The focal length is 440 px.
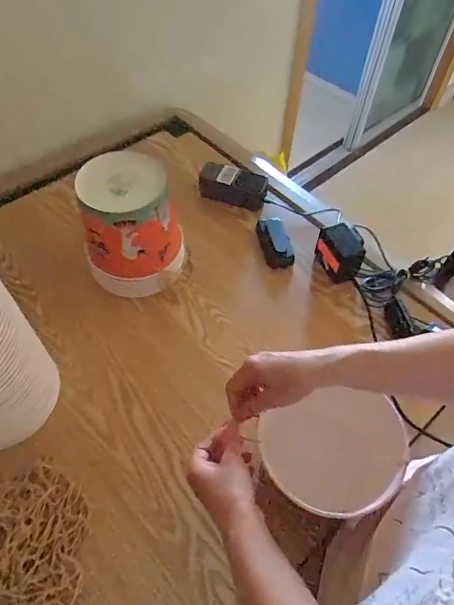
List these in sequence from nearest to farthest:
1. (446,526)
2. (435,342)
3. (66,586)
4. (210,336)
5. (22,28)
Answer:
(446,526)
(435,342)
(66,586)
(210,336)
(22,28)

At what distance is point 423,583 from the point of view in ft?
0.96

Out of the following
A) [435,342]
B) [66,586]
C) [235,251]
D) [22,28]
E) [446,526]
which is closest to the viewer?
[446,526]

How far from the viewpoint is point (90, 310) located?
74.0 centimetres

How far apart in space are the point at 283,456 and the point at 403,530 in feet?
0.80

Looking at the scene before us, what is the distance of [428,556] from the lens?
314mm

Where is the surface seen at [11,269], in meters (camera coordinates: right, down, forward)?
(-0.390, -0.059, 0.790)

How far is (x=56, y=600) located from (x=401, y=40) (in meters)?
2.26

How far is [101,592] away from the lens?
50.5 cm

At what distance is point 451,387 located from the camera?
44.1cm

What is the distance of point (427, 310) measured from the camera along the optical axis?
725 mm

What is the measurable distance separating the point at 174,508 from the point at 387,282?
1.618 feet

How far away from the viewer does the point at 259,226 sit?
81.7 centimetres

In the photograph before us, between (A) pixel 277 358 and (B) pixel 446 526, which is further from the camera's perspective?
(A) pixel 277 358

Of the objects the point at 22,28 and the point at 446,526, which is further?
the point at 22,28

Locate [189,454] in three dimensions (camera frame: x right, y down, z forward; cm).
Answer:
(-5.3, 21.2, 61.0)

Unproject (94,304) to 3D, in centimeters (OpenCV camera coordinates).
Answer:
(-22.5, 0.3, 74.3)

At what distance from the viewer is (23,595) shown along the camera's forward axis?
0.47 metres

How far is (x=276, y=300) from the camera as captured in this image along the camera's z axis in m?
0.76

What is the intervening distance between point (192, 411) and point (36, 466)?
8.61 inches

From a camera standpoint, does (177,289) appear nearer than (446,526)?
No

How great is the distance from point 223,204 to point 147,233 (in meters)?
0.23

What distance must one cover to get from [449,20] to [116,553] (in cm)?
236.3
